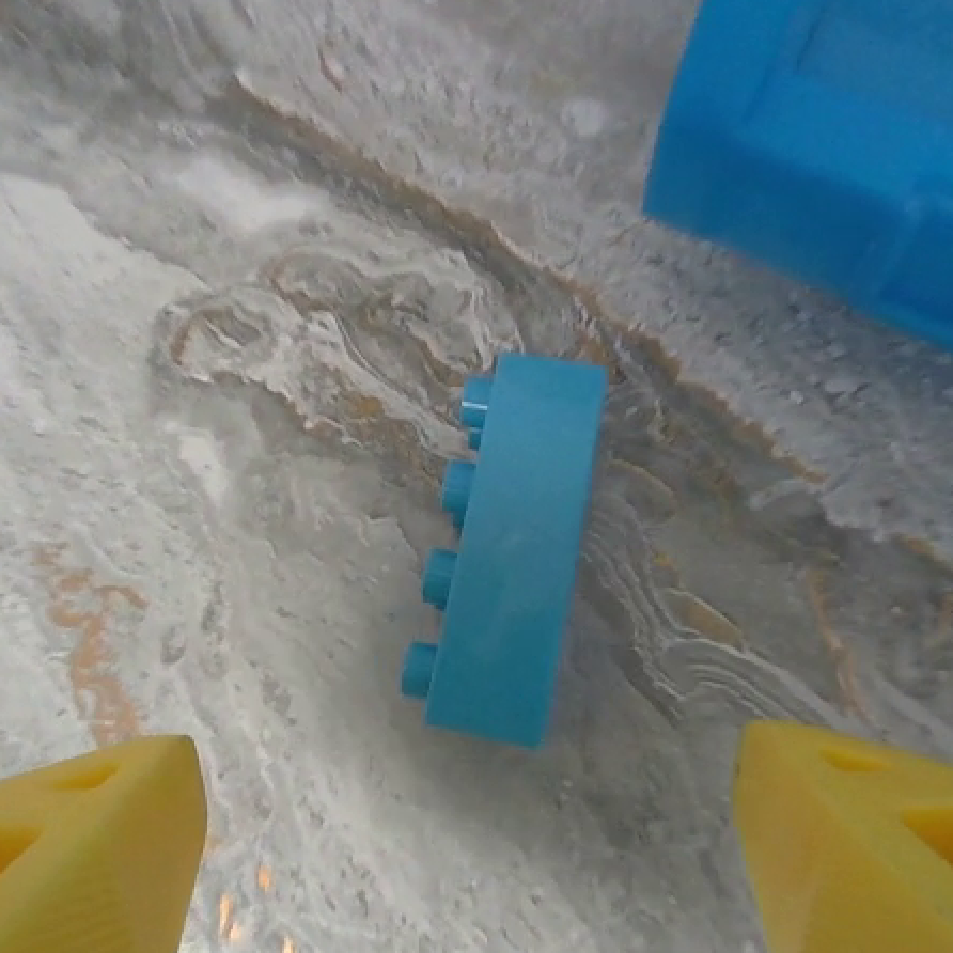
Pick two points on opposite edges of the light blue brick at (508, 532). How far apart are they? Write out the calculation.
Physical size ≈ 6.3 cm
Opposite edges: (468, 733), (543, 358)
Size in pixels = √((543 - 468)² + (733 - 358)²) = 382 px
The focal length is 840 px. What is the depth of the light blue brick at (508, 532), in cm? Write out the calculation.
Depth = focal length × physical size / size in pixels = 840 × 6.3 / 382 = 13.9 cm
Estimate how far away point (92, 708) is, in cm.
16.7
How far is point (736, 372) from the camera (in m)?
0.172
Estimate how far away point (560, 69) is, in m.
0.195
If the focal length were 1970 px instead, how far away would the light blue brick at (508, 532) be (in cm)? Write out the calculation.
Depth = focal length × physical size / size in pixels = 1970 × 6.3 / 382 = 32.5 cm
